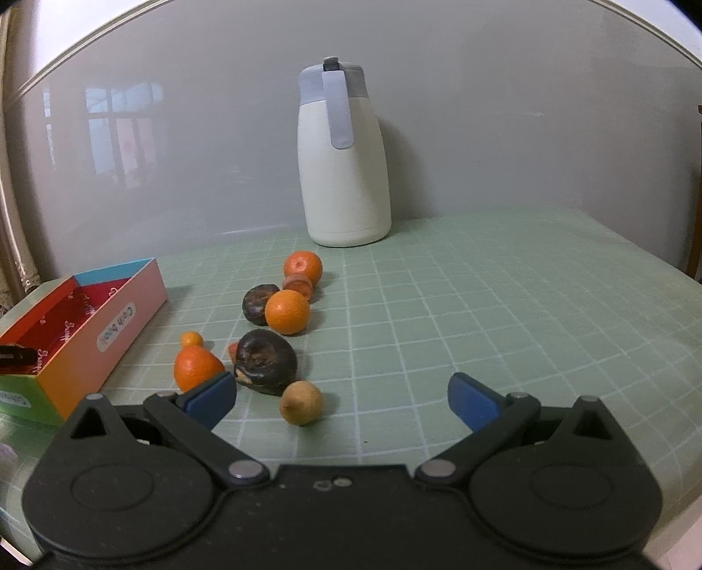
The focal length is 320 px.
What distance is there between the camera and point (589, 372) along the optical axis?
178 mm

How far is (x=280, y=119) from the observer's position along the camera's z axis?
18.34 inches

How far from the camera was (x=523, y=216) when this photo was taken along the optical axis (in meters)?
0.51

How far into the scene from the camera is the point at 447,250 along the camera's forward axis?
0.40 m

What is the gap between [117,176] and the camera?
497mm

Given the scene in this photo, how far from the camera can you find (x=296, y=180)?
0.51 metres

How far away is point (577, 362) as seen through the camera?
18.9 cm

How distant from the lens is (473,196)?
52.2 cm

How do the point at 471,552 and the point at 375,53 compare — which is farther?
the point at 375,53

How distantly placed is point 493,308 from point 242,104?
48.3 cm

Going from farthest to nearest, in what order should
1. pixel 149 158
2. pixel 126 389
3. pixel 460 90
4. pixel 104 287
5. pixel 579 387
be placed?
1. pixel 149 158
2. pixel 460 90
3. pixel 104 287
4. pixel 126 389
5. pixel 579 387

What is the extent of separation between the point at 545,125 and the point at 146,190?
755 millimetres

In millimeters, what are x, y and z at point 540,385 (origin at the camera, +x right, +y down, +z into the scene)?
(130, 57, 181)

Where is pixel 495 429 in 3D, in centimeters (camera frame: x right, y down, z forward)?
(3.7, 3.2, 6.8)

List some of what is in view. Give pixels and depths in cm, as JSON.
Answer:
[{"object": "small tan fruit", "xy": [302, 402], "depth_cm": 17.6}, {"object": "grey lid", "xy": [312, 85], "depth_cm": 35.3}, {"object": "dark brown fruit", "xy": [266, 362], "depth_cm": 20.7}]

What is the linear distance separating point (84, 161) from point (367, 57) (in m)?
0.59

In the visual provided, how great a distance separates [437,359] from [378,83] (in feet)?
1.45

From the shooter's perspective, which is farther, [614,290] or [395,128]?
[395,128]
